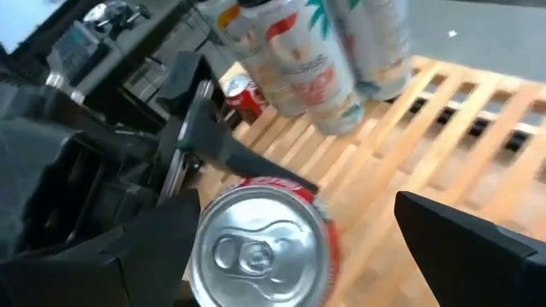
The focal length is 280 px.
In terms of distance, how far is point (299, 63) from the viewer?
20.3cm

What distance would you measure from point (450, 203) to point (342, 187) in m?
0.087

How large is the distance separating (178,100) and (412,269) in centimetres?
19.9

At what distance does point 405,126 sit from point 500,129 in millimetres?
71

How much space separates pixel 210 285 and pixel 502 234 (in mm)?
98

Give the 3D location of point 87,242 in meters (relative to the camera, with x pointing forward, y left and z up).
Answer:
(0.064, 0.045, -0.021)

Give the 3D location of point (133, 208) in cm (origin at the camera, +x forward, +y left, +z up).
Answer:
(13.7, 7.3, -2.8)

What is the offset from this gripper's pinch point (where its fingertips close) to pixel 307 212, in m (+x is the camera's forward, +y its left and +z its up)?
(0.001, -0.001, -0.005)

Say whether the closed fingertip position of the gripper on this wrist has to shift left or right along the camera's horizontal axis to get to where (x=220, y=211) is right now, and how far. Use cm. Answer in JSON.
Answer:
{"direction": "left", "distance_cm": 3.5}

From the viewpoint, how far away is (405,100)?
0.882ft

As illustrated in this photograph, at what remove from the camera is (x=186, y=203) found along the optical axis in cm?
9.1

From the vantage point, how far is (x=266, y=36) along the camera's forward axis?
0.188 m

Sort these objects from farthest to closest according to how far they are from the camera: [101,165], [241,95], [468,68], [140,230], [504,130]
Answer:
1. [241,95]
2. [468,68]
3. [504,130]
4. [101,165]
5. [140,230]

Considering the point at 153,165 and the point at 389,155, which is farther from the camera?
the point at 389,155

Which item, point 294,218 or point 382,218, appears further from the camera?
point 382,218

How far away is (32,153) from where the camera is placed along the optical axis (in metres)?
0.098

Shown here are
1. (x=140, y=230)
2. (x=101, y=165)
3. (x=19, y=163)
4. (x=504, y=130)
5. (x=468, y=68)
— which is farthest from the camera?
(x=468, y=68)

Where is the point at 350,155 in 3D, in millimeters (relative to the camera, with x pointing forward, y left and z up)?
(268, -70, -2)

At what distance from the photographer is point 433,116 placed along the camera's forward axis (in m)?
0.249

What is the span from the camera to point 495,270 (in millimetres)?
64

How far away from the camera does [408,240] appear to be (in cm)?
9.7

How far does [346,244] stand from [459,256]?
0.162 m

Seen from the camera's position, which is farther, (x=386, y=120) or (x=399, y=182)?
(x=386, y=120)

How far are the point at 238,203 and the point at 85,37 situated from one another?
1.050 meters

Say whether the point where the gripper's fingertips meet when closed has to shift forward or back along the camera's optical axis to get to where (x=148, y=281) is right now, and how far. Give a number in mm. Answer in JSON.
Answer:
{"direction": "back", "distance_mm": 39}

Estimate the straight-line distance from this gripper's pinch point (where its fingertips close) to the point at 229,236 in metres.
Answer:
0.034

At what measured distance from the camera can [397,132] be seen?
0.849ft
